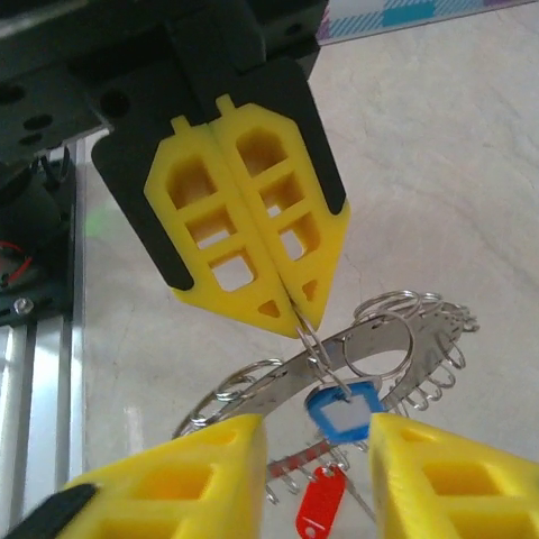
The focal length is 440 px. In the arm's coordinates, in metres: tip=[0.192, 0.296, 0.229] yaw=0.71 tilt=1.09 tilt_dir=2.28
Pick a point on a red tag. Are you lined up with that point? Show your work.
Red tag: at (318, 509)
Where the gripper would land if lowered vertically: (320, 537)
Error right in the image ≈ -0.002 m
Error up in the image ≈ 0.015 m
Image right, in the arm's axes = (cos(yaw), sin(yaw)) = (cos(0.71), sin(0.71)) = (0.758, 0.652)
Image up, in the arm's axes = (-sin(yaw), cos(yaw)) = (-0.652, 0.758)
Move = error right × image right + error up × image up = -0.002 × (0.758, 0.652) + 0.015 × (-0.652, 0.758) = (-0.011, 0.010) m
Target = tip + move = (0.192, 0.296) + (-0.011, 0.010) = (0.181, 0.306) m
Length of the move = √((-0.011)² + 0.010²) = 0.015 m
Lined up (within 0.02 m)? 0.015 < 0.02, so yes
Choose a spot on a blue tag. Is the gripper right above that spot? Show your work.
Blue tag: at (340, 414)
Where the gripper would land if lowered vertically: (320, 537)
Error right in the image ≈ 0.007 m
Error up in the image ≈ 0.018 m
Image right, in the arm's axes = (cos(yaw), sin(yaw)) = (cos(0.71), sin(0.71)) = (0.758, 0.652)
Image up, in the arm's axes = (-sin(yaw), cos(yaw)) = (-0.652, 0.758)
Move = error right × image right + error up × image up = 0.007 × (0.758, 0.652) + 0.018 × (-0.652, 0.758) = (-0.006, 0.018) m
Target = tip + move = (0.192, 0.296) + (-0.006, 0.018) = (0.186, 0.314) m
Length of the move = √((-0.006)² + 0.018²) = 0.019 m
Lined up (within 0.02 m)? 0.019 < 0.02, so yes
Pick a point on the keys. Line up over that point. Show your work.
Keys: at (405, 328)
Where the gripper would land if lowered vertically: (320, 537)
Error right in the image ≈ 0.029 m
Error up in the image ≈ 0.044 m
Image right, in the arm's axes = (cos(yaw), sin(yaw)) = (cos(0.71), sin(0.71)) = (0.758, 0.652)
Image up, in the arm's axes = (-sin(yaw), cos(yaw)) = (-0.652, 0.758)
Move = error right × image right + error up × image up = 0.029 × (0.758, 0.652) + 0.044 × (-0.652, 0.758) = (-0.007, 0.052) m
Target = tip + move = (0.192, 0.296) + (-0.007, 0.052) = (0.185, 0.348) m
Length of the move = √((-0.007)² + 0.052²) = 0.052 m
Lined up already (within 0.02 m)? 0.052 ≥ 0.02, so no
